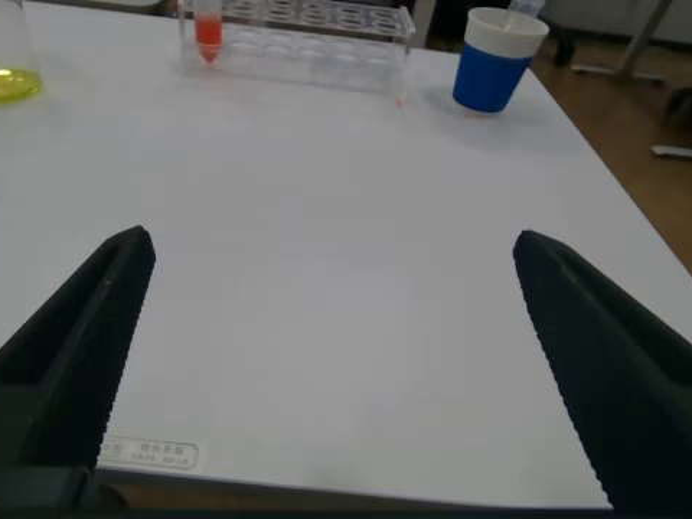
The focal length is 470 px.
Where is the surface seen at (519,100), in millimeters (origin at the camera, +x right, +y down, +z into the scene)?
(200, -185, 566)

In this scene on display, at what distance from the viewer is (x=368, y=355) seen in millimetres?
270

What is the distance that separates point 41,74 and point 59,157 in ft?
0.53

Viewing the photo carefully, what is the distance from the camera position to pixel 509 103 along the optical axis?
21.96 inches

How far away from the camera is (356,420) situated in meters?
0.24

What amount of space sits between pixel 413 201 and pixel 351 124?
12.6cm

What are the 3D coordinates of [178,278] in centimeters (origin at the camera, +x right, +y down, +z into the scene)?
(-10.6, 1.2, 28.6)

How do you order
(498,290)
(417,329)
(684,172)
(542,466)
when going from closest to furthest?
(542,466) < (417,329) < (498,290) < (684,172)

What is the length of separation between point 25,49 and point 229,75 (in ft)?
0.64

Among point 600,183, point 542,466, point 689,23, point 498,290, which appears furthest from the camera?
point 689,23

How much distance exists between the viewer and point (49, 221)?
0.994ft

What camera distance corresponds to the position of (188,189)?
0.35 meters

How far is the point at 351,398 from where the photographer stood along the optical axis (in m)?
0.25

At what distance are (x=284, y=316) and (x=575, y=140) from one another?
15.40 inches

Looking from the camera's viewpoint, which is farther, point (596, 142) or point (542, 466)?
point (596, 142)

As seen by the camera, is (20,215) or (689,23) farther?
(689,23)

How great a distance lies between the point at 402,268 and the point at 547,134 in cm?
28.7

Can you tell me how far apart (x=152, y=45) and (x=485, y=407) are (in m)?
0.53

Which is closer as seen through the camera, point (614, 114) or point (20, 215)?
point (20, 215)

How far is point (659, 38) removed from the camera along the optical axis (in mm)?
3464

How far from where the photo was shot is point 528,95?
58.1cm

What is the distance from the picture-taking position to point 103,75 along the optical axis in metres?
0.46

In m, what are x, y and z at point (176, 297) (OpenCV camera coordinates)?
(-0.103, 0.023, 0.276)
